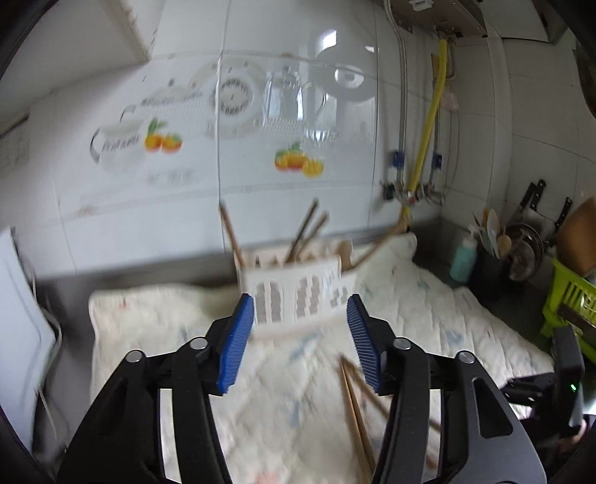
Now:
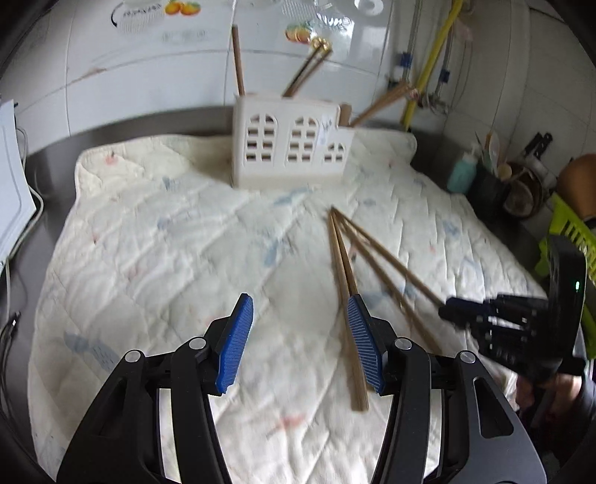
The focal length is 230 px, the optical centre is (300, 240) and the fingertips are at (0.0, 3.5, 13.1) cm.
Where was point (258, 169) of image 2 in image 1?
[270, 328]
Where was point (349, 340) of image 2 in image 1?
[362, 474]
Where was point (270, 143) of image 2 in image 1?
[278, 306]
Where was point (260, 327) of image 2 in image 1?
[295, 476]
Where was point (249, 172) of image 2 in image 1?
[261, 331]
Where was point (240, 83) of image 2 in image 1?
[237, 254]
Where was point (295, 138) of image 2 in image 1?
[301, 297]
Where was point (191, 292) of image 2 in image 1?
[235, 456]
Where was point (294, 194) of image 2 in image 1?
[306, 343]
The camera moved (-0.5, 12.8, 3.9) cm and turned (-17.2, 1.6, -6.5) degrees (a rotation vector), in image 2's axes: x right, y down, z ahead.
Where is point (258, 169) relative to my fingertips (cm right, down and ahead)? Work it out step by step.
In image 1: (270, 328)
Lens distortion: too large to triangulate
Estimated depth ≈ 32.6 cm
Right of the camera ≈ -6.2 cm
Down from the camera ≈ -10.6 cm
Offset = (right, down, depth) - fingertips = (-6.2, -10.6, 32.6) - (0.0, 3.5, 13.1) = (-6.2, -14.1, 19.5) cm
Between the fingers? no
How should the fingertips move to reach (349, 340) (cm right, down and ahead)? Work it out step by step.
In image 1: (362, 474)
Lens distortion: too large to triangulate
Estimated depth ≈ 18.0 cm
Right of the camera ≈ 4.1 cm
Down from the camera ≈ 8.5 cm
Offset = (right, down, depth) - fingertips = (4.1, 8.5, 18.0) - (0.0, 3.5, 13.1) = (4.1, 5.0, 4.9) cm
Between the fingers? no
